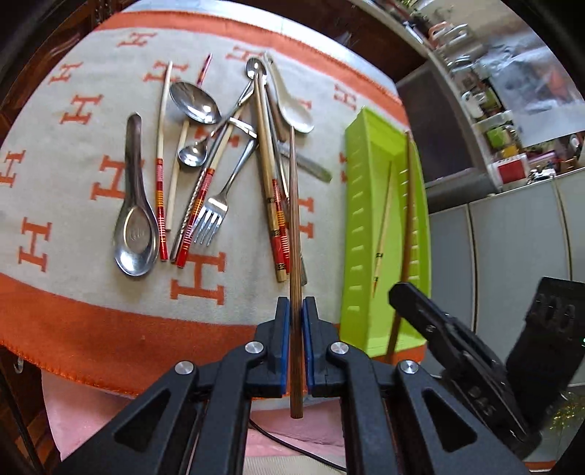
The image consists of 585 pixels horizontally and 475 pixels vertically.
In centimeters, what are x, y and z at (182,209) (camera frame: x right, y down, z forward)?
(-9.0, -3.2, 16.8)

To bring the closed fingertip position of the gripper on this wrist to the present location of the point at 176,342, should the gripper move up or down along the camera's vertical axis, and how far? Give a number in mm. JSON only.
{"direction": "down", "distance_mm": 39}

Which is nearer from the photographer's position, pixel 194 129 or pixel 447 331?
pixel 447 331

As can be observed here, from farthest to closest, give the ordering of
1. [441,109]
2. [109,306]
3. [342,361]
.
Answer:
[441,109] > [109,306] > [342,361]

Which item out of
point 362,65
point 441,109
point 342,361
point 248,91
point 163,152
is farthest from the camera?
point 441,109

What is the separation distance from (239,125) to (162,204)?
112 mm

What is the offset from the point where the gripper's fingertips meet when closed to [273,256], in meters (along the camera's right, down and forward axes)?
(-0.015, -0.027, 0.069)

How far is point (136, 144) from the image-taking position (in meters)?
0.149

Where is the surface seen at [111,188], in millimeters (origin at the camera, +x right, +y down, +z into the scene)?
(-152, -51, 140)

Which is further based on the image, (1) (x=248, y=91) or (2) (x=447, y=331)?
(1) (x=248, y=91)

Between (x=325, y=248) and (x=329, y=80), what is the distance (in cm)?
28.3

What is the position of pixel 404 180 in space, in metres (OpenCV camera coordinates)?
(0.167, -0.100, 0.294)

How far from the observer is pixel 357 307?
19.6 centimetres

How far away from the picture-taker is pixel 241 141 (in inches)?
7.99

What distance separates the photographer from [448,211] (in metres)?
0.584

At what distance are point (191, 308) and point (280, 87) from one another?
263 millimetres

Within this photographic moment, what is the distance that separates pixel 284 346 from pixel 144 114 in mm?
236

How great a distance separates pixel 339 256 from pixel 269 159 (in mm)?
123

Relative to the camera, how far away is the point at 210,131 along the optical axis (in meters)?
0.187

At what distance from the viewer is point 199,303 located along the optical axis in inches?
6.44

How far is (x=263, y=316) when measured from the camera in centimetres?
18.6

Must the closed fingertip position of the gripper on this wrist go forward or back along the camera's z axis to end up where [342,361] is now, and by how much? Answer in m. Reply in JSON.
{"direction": "back", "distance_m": 0.071}

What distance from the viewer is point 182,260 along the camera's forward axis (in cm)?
16.2

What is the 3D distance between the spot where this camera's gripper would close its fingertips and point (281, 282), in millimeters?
70

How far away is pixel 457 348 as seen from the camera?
0.252 feet

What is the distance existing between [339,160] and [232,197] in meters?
0.148

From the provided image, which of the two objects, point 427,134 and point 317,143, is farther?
point 427,134
